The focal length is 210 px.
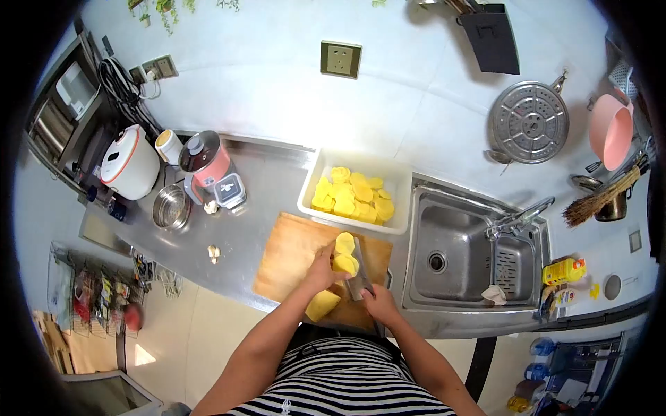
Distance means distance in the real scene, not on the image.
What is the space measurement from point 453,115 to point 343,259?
0.473 m

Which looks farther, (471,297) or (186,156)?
(471,297)

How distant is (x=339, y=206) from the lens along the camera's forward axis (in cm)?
62.9

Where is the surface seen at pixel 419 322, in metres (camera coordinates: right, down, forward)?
(0.244, 0.347, 0.554)

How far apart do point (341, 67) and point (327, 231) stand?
1.494ft

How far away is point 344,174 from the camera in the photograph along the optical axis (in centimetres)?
69.1

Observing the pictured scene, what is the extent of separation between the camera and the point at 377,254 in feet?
1.979

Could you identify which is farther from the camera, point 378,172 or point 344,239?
point 378,172

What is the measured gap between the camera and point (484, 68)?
25.4cm

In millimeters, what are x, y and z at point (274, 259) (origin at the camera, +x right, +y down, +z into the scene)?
(-182, 140, 576)

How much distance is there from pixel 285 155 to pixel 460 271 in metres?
0.874

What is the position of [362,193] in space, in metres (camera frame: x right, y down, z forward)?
(0.072, -0.051, 0.658)

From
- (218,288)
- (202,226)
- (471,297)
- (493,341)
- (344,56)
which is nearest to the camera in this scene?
(344,56)

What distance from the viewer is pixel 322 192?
66.3 centimetres

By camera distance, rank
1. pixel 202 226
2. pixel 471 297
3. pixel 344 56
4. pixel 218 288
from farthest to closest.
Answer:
1. pixel 471 297
2. pixel 202 226
3. pixel 218 288
4. pixel 344 56

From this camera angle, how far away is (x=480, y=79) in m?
0.322

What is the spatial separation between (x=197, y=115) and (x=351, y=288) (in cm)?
85.8

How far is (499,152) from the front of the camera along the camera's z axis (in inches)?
17.12

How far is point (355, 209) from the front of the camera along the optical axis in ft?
2.078

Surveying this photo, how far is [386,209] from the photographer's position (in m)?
0.661

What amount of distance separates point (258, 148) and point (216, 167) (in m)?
0.177

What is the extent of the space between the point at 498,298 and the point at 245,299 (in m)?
0.904

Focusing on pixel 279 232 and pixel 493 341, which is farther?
pixel 493 341
